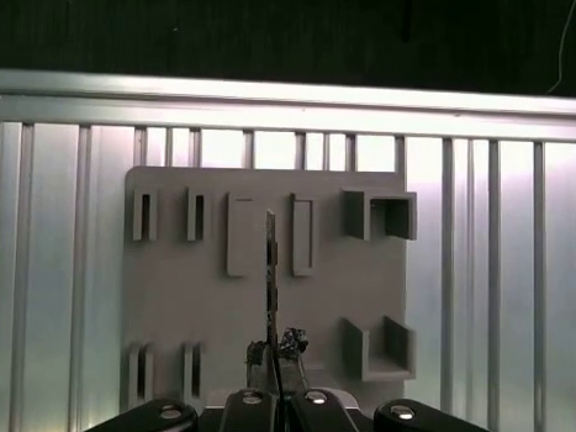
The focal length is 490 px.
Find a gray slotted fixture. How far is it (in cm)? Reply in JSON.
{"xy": [195, 220], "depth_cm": 33.9}
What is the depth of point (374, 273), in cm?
36.4
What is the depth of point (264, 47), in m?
1.15
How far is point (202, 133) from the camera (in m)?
0.36
